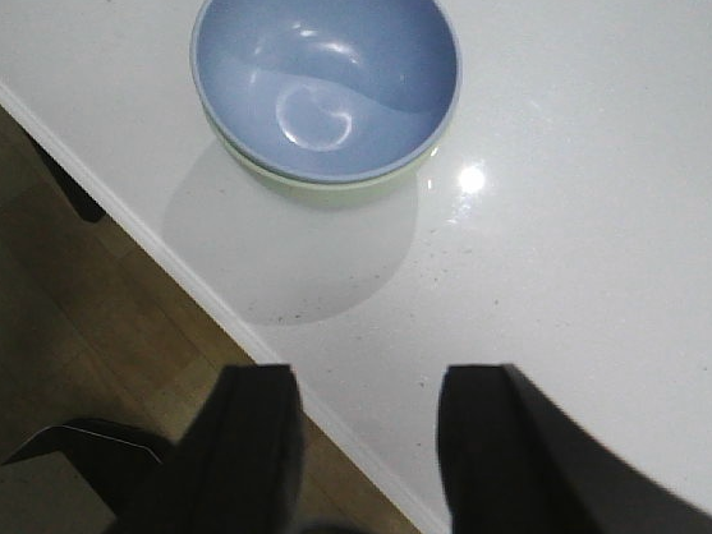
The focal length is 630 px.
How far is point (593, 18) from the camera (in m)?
0.441
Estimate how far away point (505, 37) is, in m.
0.431
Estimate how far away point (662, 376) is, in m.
0.333
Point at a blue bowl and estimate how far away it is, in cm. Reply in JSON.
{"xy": [326, 54], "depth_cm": 37.7}
